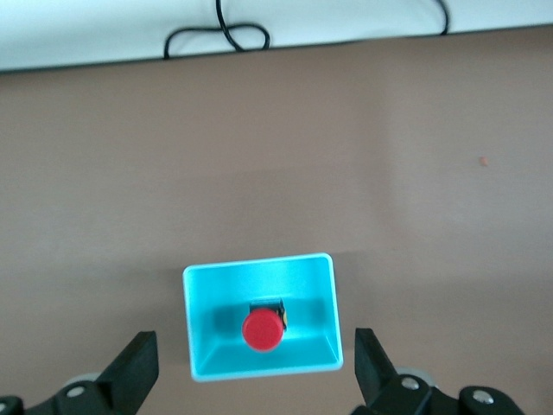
width across the red button: 1.5 in.
